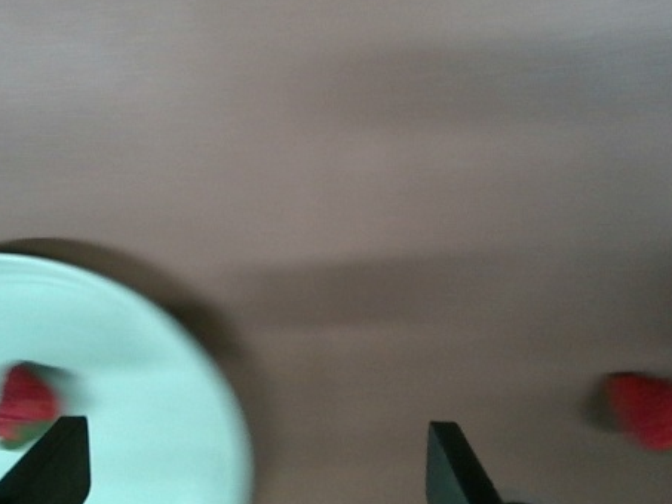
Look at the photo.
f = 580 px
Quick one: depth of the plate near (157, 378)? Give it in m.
0.261 m.
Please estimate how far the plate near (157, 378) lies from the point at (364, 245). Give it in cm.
11.3 cm.
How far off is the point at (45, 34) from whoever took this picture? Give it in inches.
8.7 in.
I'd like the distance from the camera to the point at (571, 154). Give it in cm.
24.9 cm.
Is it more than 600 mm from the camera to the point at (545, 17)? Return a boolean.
False
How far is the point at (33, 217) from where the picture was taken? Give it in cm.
24.1 cm.
